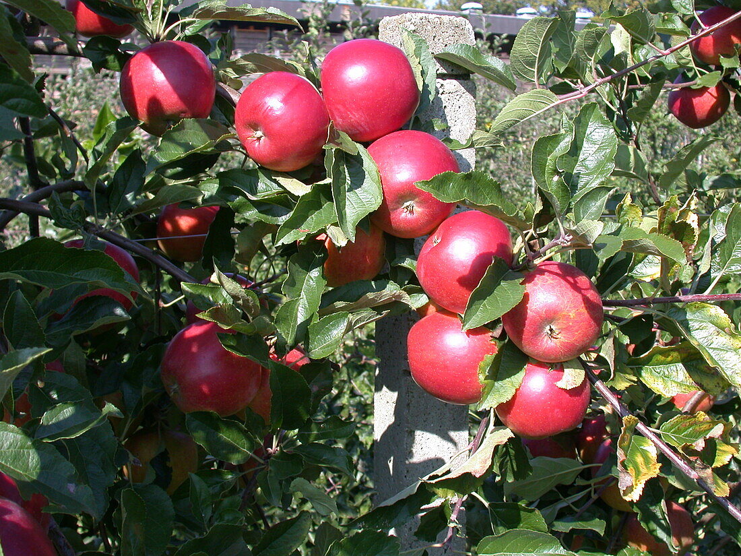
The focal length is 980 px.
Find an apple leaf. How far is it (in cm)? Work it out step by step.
Location: (494, 295)
Endpoints: (466, 329), (512, 271)
Apparent span = sqrt((512 - 466)**2 + (329 - 271)**2) = 74 px
Real span ~ 4.9 cm
Depth = focal length * real span / apparent span = 980 * 4.9 / 74 = 64.9 cm
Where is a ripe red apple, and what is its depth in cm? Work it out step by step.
Location: (402, 178)
Endpoints: (408, 236), (411, 131)
Apparent span = sqrt((411 - 408)**2 + (236 - 131)**2) = 105 px
Real span ~ 7.8 cm
Depth = focal length * real span / apparent span = 980 * 7.8 / 105 = 72.8 cm
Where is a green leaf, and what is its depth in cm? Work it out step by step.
Location: (353, 187)
Endpoints: (349, 153), (354, 240)
Apparent span = sqrt((354 - 349)**2 + (240 - 153)**2) = 87 px
Real span ~ 6.3 cm
Depth = focal length * real span / apparent span = 980 * 6.3 / 87 = 71.0 cm
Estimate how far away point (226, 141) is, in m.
0.766
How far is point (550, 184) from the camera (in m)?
0.662
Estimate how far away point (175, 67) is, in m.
0.759
